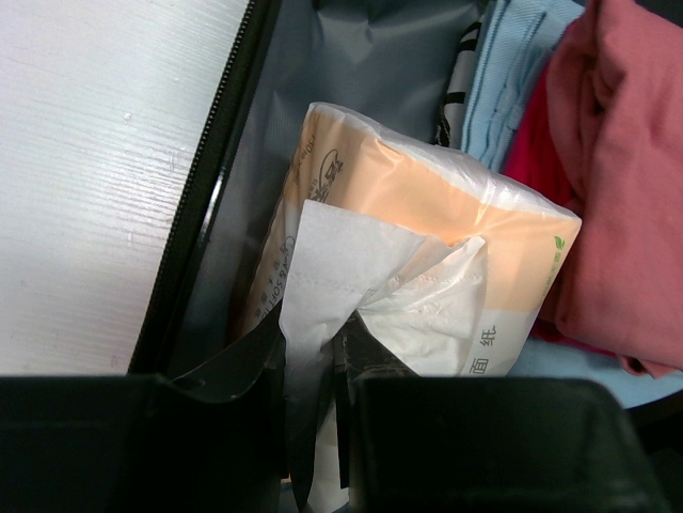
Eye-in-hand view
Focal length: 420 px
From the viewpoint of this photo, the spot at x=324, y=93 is 249 mm away.
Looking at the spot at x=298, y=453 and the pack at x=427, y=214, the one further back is the pack at x=427, y=214.
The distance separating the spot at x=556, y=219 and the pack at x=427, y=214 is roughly 51 mm.
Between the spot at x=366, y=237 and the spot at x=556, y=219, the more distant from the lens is the spot at x=556, y=219.
